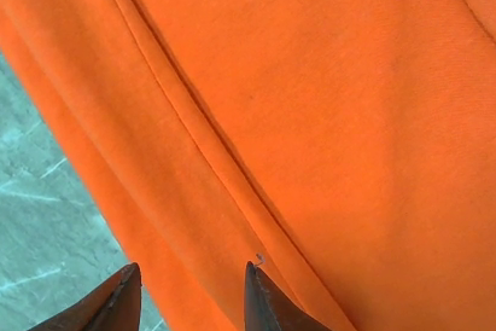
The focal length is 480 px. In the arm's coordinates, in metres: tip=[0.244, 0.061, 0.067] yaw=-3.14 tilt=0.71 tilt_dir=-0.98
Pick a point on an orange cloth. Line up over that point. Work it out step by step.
Orange cloth: pixel (349, 106)
Going straight down, the gripper lands at: (251, 229)
Error right in the picture: about 0.034 m
Error up in the picture: about 0.049 m
Picture right, in the arm's axes = (cos(yaw), sin(yaw)) = (cos(-3.14), sin(-3.14)) = (-1.000, -0.002)
Picture up, in the arm's axes = (-sin(yaw), cos(yaw)) = (0.002, -1.000)
Move = error right * picture right + error up * picture up = 0.034 * (-1.000, -0.002) + 0.049 * (0.002, -1.000) = (-0.034, -0.049) m
Goal = tip + move = (0.244, 0.061) + (-0.034, -0.049) = (0.210, 0.012) m
Distance to move = sqrt((-0.034)^2 + (-0.049)^2) = 0.060 m
Lined up before moving (within 0.02 m)? 0.060 >= 0.02, so no
